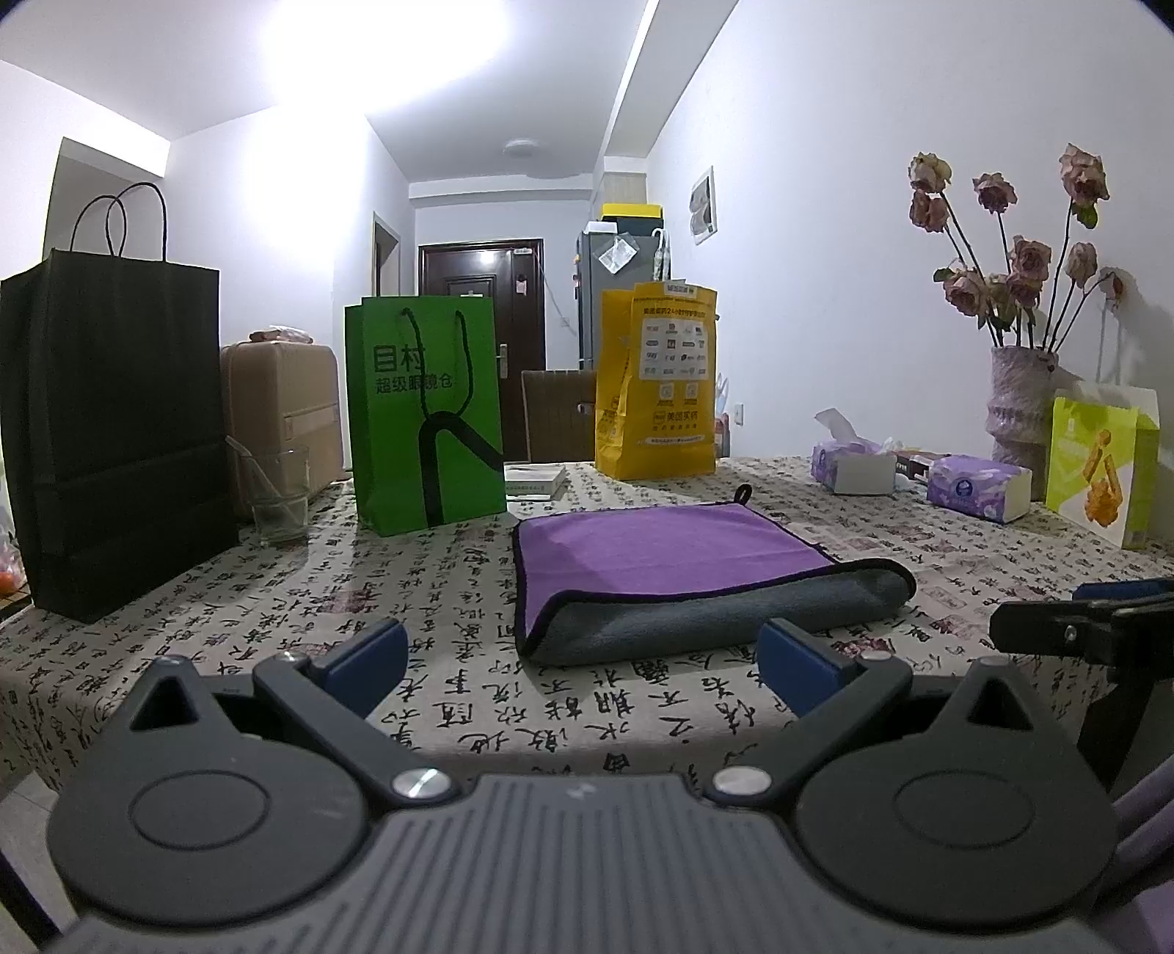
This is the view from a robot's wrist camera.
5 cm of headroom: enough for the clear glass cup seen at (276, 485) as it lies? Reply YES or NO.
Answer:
NO
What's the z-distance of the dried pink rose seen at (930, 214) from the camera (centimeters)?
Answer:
64.8
